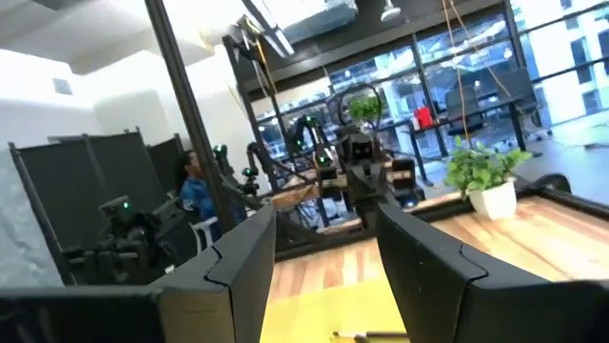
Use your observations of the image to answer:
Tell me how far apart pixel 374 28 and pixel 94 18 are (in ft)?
11.439

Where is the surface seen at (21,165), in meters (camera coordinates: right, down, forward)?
(-2.211, -0.028, 2.405)

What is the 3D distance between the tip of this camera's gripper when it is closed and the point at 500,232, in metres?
0.601

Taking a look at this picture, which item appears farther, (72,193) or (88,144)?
(88,144)

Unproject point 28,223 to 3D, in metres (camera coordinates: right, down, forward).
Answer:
(-2.091, 0.414, 2.330)

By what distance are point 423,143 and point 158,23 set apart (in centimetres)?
431.9

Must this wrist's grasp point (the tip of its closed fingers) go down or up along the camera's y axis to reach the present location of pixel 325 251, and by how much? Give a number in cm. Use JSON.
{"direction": "down", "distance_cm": 18.7}

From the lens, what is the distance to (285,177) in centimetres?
222.5

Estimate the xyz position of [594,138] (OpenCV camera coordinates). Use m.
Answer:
(3.596, -0.373, 3.784)

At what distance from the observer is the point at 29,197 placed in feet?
7.864

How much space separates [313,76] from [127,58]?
8.502ft

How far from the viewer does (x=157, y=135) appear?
4.325 meters

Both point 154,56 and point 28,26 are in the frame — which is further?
point 154,56

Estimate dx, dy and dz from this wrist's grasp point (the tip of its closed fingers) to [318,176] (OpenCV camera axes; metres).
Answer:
(0.019, -0.004, 0.492)

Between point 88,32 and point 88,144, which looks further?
point 88,32

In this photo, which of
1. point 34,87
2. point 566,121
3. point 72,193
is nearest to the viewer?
point 72,193

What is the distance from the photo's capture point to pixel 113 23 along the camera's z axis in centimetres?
367.3

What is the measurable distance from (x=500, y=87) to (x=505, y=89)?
71mm

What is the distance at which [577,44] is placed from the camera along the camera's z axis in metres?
4.213

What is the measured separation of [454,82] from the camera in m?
4.351

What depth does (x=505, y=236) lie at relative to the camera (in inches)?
22.08

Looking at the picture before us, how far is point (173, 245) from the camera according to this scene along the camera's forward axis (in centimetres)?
88.4

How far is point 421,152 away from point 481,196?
163.39 inches

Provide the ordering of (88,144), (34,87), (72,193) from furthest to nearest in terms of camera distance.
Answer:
(34,87) → (88,144) → (72,193)

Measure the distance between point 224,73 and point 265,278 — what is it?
161.54 inches

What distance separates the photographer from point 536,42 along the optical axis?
427.9 cm

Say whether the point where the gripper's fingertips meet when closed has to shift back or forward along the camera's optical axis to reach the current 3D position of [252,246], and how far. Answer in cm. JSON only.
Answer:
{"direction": "back", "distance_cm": 3.4}
